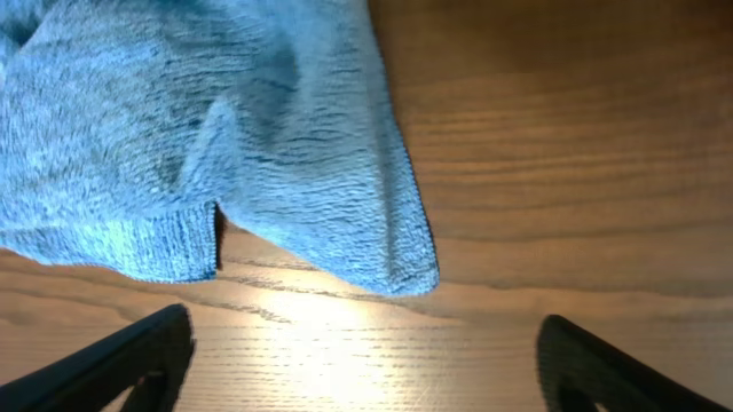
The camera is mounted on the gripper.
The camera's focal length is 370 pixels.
By how much, and which way, is the blue cloth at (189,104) off to the side of the gripper, in cm? Use a full sentence. To line the gripper up with the blue cloth, it needs to move 8.9 cm left.
In the wrist cam view, is the blue cloth up or down from where the gripper points, and by how much, in cm? Use a full sentence. To bring the jaws onto the blue cloth vertically in the wrist view, the gripper should travel 3.9 cm up.
Along the tool's pointing axis, how far past the tip is the blue cloth, in cm? Use a full sentence. In the pointing direction, the distance still to close between the jaws and the blue cloth is 12.0 cm.
